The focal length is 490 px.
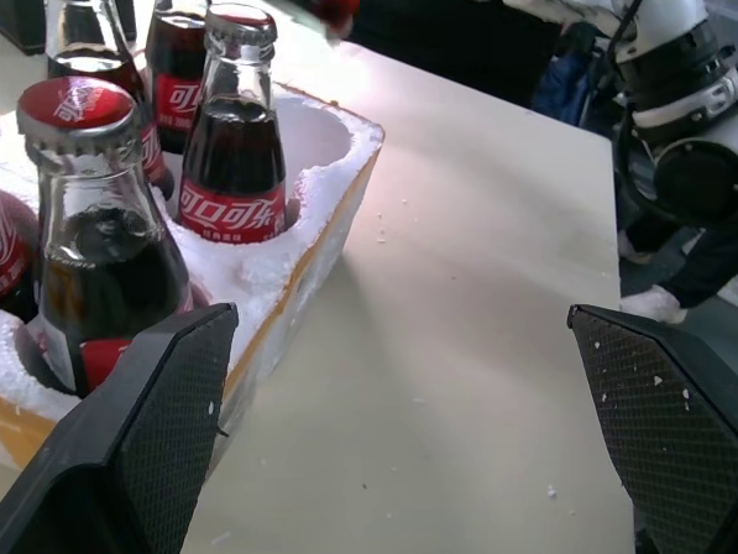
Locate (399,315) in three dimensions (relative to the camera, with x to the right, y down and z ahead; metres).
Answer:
(0.021, 0.027, 0.332)

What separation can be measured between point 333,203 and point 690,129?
0.840 ft

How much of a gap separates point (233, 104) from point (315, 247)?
77mm

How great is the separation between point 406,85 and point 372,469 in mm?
496

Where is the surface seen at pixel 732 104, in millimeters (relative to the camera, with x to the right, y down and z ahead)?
(241, -115, 325)

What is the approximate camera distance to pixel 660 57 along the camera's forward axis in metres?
0.32

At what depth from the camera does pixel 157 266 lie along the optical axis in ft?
0.49

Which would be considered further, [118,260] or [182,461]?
[118,260]

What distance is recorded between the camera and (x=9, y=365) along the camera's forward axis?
0.491ft

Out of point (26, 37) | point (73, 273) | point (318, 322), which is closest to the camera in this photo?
point (73, 273)

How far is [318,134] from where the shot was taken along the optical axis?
298mm

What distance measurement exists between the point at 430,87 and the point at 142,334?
617 mm

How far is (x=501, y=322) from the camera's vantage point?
0.35 m

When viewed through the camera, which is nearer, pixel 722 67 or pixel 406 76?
pixel 722 67

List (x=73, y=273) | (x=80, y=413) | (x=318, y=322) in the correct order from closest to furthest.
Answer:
(x=80, y=413)
(x=73, y=273)
(x=318, y=322)

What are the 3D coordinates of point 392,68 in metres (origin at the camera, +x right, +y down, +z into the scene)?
(0.031, -0.274, 0.641)

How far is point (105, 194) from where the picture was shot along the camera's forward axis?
13.0cm

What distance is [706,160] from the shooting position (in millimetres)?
319

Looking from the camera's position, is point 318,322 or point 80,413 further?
point 318,322

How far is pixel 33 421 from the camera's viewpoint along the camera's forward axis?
14.2cm

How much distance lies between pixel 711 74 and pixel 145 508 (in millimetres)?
396

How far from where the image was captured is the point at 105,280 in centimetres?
14.0
